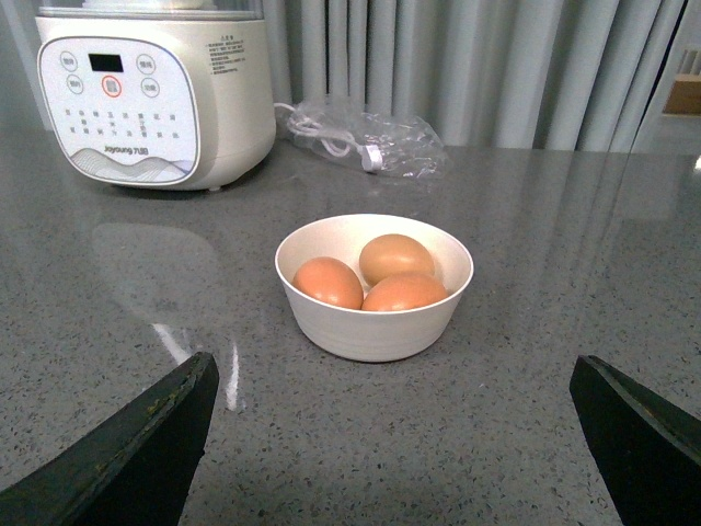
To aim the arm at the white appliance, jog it 18 cm left and 2 cm up.
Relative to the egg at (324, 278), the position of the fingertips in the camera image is lower.
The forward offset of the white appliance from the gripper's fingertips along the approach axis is 34 cm.
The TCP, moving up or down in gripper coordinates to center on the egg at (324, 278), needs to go 6 cm down.
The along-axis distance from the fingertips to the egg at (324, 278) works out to 14 cm.
